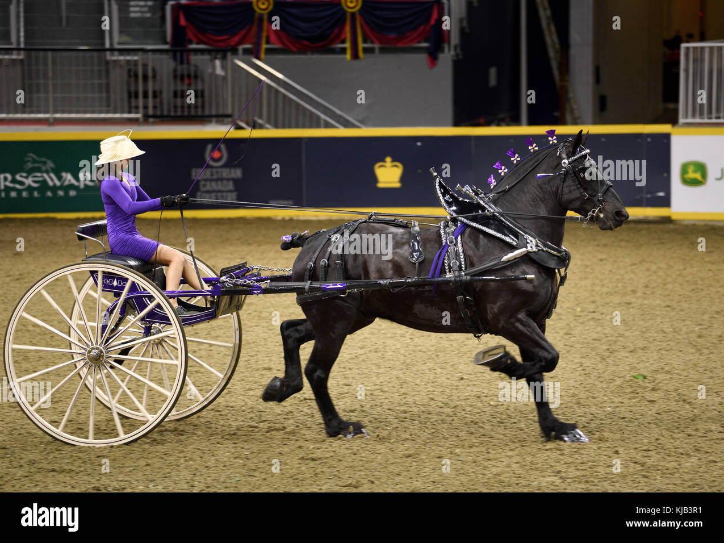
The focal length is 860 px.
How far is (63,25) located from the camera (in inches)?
810

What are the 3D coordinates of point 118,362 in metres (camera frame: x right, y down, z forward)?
(-1.88, 0.70, 6.60)

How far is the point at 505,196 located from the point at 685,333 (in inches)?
147

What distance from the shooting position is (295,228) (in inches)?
614

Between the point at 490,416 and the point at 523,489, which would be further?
the point at 490,416

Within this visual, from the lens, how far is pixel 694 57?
1582 centimetres

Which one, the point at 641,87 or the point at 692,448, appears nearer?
the point at 692,448

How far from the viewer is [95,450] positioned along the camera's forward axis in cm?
583

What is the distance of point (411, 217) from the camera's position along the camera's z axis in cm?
627

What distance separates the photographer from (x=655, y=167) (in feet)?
50.1

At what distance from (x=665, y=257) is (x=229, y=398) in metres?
8.19

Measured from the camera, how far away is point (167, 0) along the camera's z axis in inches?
809

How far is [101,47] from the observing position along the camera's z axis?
1842 cm

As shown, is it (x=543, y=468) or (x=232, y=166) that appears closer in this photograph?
(x=543, y=468)

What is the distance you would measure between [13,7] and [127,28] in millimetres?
2567

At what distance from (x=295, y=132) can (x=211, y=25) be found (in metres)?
4.54

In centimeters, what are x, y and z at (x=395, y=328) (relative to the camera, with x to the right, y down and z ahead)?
(37, 64, 959)

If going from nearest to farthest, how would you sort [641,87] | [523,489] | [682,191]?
1. [523,489]
2. [682,191]
3. [641,87]

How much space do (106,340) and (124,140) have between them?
1.46 meters

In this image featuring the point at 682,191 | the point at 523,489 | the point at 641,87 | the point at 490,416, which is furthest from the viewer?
the point at 641,87

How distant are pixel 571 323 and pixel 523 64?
1103 centimetres

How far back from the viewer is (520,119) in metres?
20.2

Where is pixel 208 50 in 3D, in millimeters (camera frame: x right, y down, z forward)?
(-2964, -4276, 16562)
